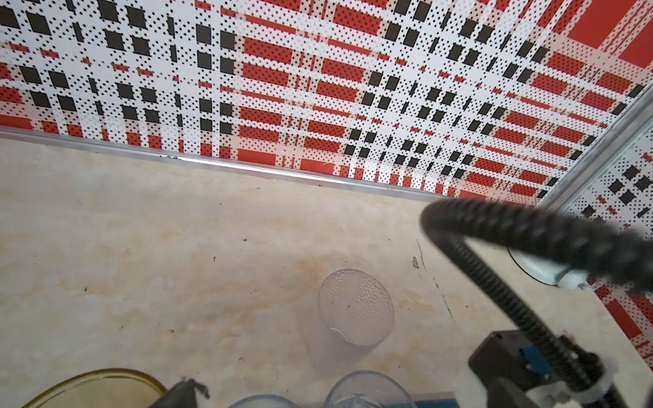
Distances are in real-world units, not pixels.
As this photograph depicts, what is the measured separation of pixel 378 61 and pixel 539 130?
1.191 ft

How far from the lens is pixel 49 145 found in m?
0.454

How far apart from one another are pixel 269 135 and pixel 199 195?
0.165 metres

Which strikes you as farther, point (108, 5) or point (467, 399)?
point (108, 5)

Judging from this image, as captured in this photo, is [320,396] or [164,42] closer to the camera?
[320,396]

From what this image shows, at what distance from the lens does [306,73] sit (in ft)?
1.613

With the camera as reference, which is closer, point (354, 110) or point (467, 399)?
point (467, 399)

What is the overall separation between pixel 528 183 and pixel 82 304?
807mm

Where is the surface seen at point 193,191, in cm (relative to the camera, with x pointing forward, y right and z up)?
(46.3, -19.5, 1.5)

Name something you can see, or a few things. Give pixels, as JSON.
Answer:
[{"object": "frosted glass", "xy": [355, 307]}]

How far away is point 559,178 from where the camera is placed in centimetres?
67.2

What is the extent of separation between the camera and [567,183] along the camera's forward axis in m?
0.666

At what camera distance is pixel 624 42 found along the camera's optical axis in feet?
1.609

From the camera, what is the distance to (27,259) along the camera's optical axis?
0.339 meters

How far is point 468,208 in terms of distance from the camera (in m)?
0.078

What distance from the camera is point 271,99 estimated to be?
1.685 ft

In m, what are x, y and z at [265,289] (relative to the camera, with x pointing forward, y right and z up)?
(0.384, -0.076, -0.102)

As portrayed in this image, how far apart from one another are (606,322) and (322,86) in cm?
62.0
